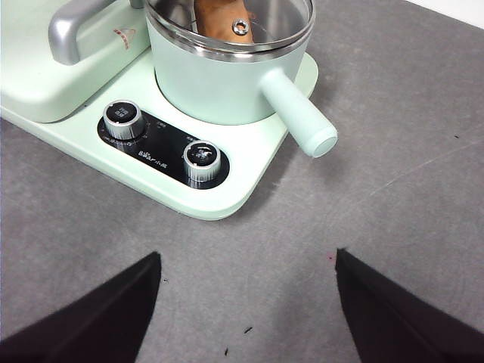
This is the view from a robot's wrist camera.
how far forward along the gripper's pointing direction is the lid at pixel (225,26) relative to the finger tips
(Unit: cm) 23.7
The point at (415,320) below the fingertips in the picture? yes
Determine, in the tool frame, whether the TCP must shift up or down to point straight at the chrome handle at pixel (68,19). up
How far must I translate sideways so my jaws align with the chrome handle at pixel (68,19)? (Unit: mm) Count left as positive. 159
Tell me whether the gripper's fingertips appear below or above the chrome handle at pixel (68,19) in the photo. below
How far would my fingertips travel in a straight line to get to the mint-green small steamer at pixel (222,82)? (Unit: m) 0.212
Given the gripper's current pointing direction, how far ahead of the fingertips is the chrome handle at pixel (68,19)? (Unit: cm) 23.0
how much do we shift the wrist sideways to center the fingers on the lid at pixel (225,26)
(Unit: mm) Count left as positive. 21
